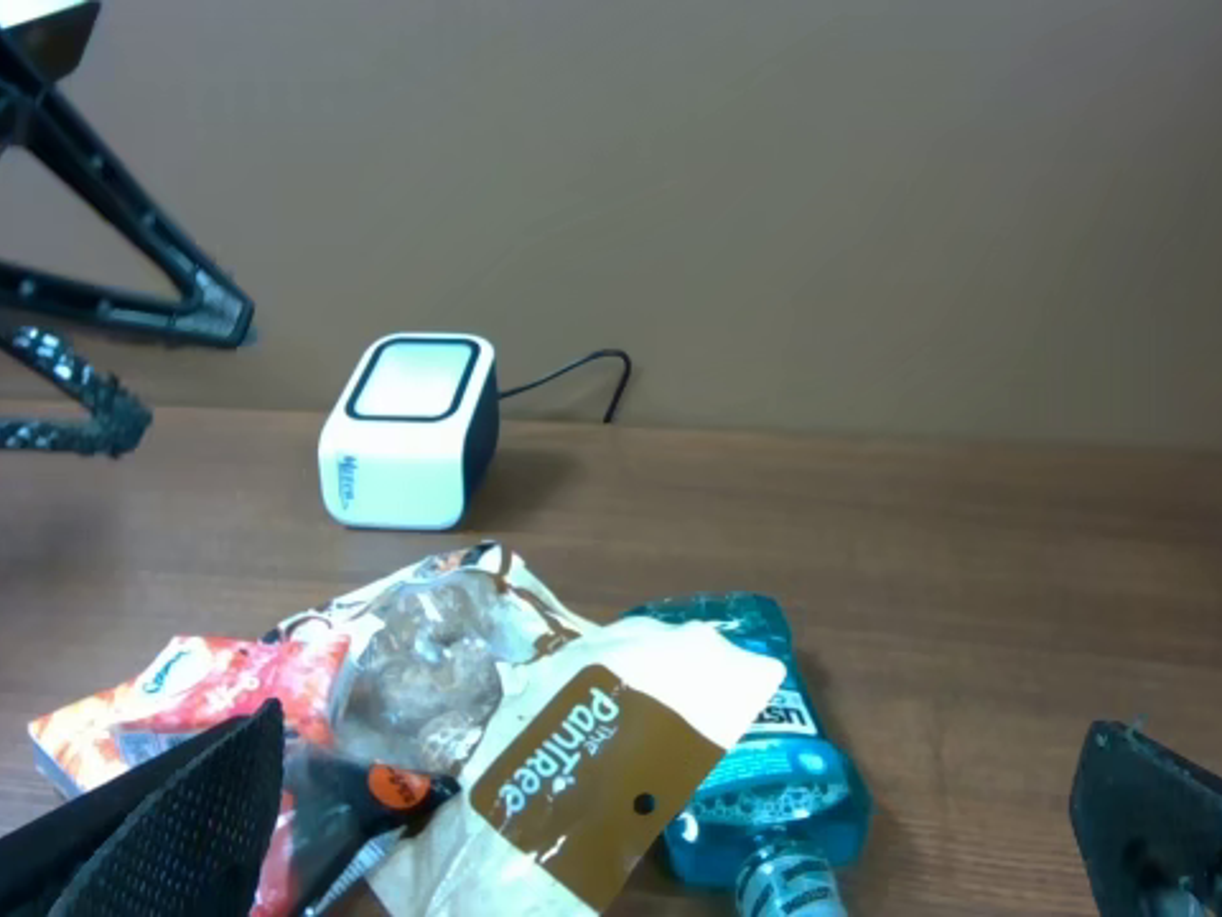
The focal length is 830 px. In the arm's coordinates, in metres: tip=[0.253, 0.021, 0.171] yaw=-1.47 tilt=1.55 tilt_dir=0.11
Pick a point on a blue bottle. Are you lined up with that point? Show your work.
Blue bottle: pixel (762, 836)
Spot straight below the gripper: below the image
Offset right in the image ≈ 0.027 m
Offset up in the image ≈ 0.118 m
Image right, in the arm's axes = (cos(yaw), sin(yaw)) = (cos(-1.47), sin(-1.47)) = (0.101, -0.995)
Image up, in the arm's axes = (-sin(yaw), cos(yaw)) = (0.995, 0.101)
Move = offset right × image right + offset up × image up = 0.027 × (0.101, -0.995) + 0.118 × (0.995, 0.101) = (0.120, -0.015) m
New position = tip + move = (0.253, 0.021) + (0.120, -0.015) = (0.373, 0.006) m
Distance to move = √(0.120² + (-0.015)²) = 0.121 m
Lined up (within 0.02 m)? 0.121 ≥ 0.02, so no
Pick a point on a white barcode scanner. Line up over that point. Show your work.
White barcode scanner: pixel (411, 431)
Spot straight below the gripper: below the image
Offset right in the image ≈ -0.161 m
Offset up in the image ≈ 0.370 m
Image right, in the arm's axes = (cos(yaw), sin(yaw)) = (cos(-1.47), sin(-1.47)) = (0.101, -0.995)
Image up, in the arm's axes = (-sin(yaw), cos(yaw)) = (0.995, 0.101)
Move = offset right × image right + offset up × image up = -0.161 × (0.101, -0.995) + 0.370 × (0.995, 0.101) = (0.352, 0.198) m
New position = tip + move = (0.253, 0.021) + (0.352, 0.198) = (0.605, 0.219) m
Distance to move = √(0.352² + 0.198²) = 0.404 m
Already lined up (within 0.02 m)? 0.404 ≥ 0.02, so no
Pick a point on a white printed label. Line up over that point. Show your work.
White printed label: pixel (782, 722)
Spot straight below the gripper: below the image
Offset right in the image ≈ 0.037 m
Offset up in the image ≈ 0.161 m
Image right, in the arm's axes = (cos(yaw), sin(yaw)) = (cos(-1.47), sin(-1.47)) = (0.101, -0.995)
Image up, in the arm's axes = (-sin(yaw), cos(yaw)) = (0.995, 0.101)
Move = offset right × image right + offset up × image up = 0.037 × (0.101, -0.995) + 0.161 × (0.995, 0.101) = (0.164, -0.021) m
New position = tip + move = (0.253, 0.021) + (0.164, -0.021) = (0.417, 0.000) m
Distance to move = √(0.164² + (-0.021)²) = 0.165 m
Already lined up (within 0.02 m)? 0.165 ≥ 0.02, so no
